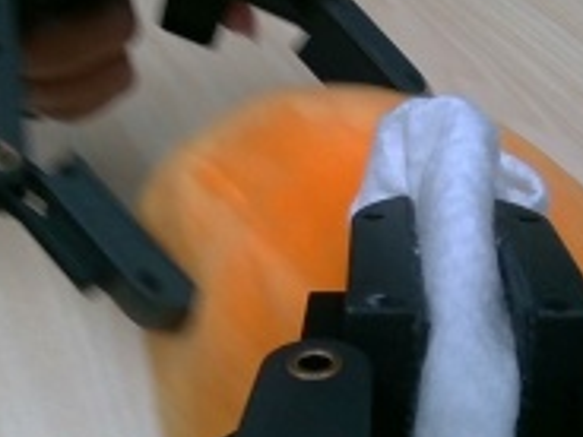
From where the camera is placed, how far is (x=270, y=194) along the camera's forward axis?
0.124 metres

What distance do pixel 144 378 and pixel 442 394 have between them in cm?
17.7

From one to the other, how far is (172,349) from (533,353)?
0.070 meters

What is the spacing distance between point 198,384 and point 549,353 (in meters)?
0.064

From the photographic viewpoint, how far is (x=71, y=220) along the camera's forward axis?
0.455 feet

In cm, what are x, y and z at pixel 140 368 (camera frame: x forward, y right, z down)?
(24.0, -4.9, 5.0)

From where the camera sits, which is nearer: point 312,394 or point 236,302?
point 312,394

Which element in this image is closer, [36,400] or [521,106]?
[36,400]

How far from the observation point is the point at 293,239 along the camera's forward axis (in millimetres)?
114

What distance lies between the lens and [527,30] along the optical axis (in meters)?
0.335

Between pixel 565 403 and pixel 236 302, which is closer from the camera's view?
pixel 565 403

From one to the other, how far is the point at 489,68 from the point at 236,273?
0.243 metres

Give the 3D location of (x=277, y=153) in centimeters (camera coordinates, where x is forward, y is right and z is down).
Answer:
(13.3, -0.2, -1.2)

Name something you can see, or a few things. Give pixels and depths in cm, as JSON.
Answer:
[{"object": "plush toy", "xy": [245, 188], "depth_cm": 12.8}, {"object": "bunched white wipe", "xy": [451, 299], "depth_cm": 8.2}]

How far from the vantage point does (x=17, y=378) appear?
0.243 meters

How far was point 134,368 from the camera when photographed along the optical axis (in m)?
0.240

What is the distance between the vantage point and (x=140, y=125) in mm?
317

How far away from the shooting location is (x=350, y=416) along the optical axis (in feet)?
0.202
